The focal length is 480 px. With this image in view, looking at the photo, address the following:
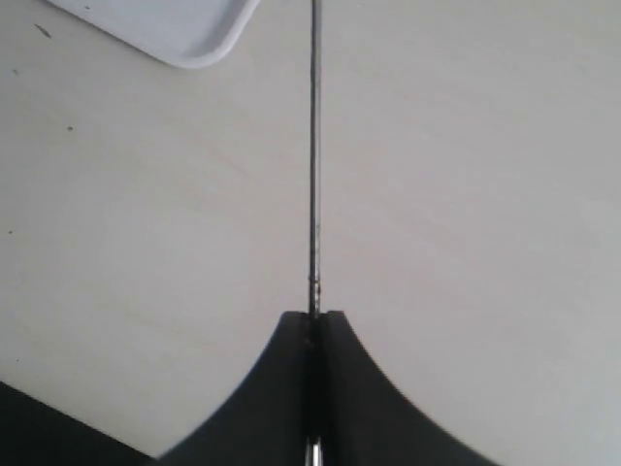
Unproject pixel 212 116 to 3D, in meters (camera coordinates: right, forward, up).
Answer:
(-0.062, 0.307, 0.063)

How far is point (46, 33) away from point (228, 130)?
0.139m

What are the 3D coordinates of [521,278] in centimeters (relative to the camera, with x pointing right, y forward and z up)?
(12.8, 29.1, -3.8)

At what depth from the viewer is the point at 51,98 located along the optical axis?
1.034ft

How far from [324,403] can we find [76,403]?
0.271 m

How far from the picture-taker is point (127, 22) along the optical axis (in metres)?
0.313

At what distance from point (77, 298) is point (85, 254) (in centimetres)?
2.8

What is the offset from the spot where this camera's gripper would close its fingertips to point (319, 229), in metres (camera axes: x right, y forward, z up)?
(0.005, 0.178, 0.024)

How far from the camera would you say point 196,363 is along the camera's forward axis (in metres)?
0.300

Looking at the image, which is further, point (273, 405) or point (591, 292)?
point (591, 292)

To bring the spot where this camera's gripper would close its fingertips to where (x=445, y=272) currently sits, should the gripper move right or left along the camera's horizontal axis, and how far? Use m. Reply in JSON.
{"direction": "right", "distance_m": 0.082}

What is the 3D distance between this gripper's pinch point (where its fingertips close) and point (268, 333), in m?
0.184

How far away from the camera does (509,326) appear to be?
290 millimetres

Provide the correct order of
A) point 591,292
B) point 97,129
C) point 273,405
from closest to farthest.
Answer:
1. point 273,405
2. point 591,292
3. point 97,129

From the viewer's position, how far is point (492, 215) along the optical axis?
0.962 ft

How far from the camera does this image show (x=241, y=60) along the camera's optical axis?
0.307 m

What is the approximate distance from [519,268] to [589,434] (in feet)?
0.345

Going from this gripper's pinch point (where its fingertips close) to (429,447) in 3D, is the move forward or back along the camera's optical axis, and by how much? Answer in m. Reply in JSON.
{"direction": "back", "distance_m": 0.056}

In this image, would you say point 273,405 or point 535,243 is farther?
point 535,243

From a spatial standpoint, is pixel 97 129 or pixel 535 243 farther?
pixel 97 129

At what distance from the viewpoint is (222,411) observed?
75mm

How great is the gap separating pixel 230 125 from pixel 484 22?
171mm

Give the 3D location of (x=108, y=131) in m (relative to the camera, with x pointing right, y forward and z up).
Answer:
(-0.130, 0.311, 0.054)

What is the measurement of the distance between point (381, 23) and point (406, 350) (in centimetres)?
20.4

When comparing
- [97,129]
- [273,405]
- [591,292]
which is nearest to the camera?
[273,405]

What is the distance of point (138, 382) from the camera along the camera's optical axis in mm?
302

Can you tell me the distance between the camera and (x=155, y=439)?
0.299 metres
